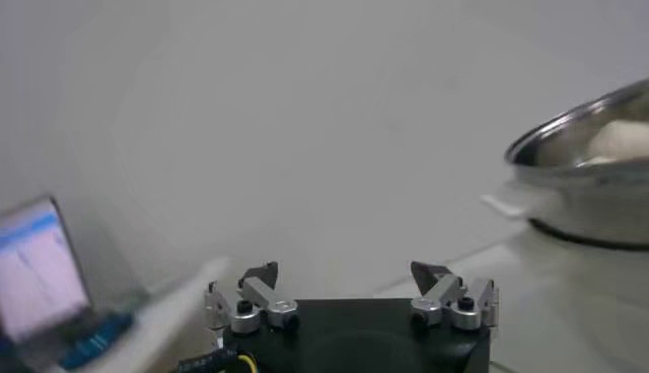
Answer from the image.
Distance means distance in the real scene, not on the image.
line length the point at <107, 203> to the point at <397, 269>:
61 centimeters
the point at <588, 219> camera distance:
27 centimeters
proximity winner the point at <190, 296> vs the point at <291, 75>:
The point at <190, 296>
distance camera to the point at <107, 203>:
68 centimeters
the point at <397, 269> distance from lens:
67 centimeters
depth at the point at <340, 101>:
61 centimeters
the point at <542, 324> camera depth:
41 centimeters
